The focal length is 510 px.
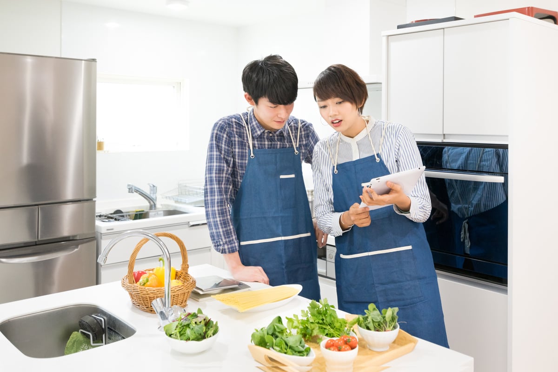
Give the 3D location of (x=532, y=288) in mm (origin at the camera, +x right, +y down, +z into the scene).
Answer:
(1104, 448, 2225)

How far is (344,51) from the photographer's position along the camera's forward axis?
10.4 feet

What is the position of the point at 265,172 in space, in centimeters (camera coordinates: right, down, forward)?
(-5, -5, 202)

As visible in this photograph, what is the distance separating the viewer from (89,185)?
3016 millimetres

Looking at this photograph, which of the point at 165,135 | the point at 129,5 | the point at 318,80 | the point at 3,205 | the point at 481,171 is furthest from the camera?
the point at 165,135

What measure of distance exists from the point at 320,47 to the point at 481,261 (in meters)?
2.25

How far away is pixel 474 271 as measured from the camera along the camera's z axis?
90.4 inches

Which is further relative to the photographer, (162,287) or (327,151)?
(327,151)

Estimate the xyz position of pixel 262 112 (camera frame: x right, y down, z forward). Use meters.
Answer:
(-0.06, -0.28, 1.94)

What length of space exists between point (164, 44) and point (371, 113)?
76.5 inches

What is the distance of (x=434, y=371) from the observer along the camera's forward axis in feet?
3.77

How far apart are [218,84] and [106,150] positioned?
1.16 m

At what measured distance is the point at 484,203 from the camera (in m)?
2.21

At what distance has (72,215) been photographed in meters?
2.96

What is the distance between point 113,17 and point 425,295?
3.10 meters

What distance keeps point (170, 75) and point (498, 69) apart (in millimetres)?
2785

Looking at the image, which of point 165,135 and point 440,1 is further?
point 165,135

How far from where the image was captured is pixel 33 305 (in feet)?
5.53

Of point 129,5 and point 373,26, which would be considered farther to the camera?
point 129,5

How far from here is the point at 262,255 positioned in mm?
1999

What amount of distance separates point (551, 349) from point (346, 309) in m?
1.06

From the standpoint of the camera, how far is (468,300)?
2314mm

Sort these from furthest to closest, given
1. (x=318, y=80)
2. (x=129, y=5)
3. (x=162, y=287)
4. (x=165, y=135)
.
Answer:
1. (x=165, y=135)
2. (x=129, y=5)
3. (x=318, y=80)
4. (x=162, y=287)
